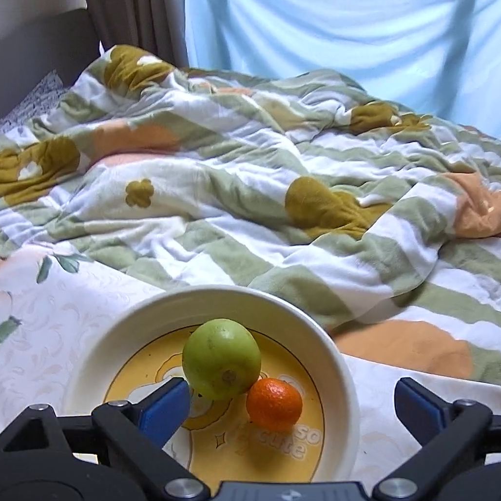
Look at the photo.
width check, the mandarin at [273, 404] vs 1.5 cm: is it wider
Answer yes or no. yes
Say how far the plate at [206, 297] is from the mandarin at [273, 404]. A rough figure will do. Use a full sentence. Going straight from the plate at [206, 297] to the mandarin at [273, 404] covers 10 cm.
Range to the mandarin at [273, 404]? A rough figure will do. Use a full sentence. The mandarin at [273, 404] sits 21 cm from the camera.
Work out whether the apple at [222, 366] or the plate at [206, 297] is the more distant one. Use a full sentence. Of the two, the apple at [222, 366] and the plate at [206, 297], the farther is the plate.
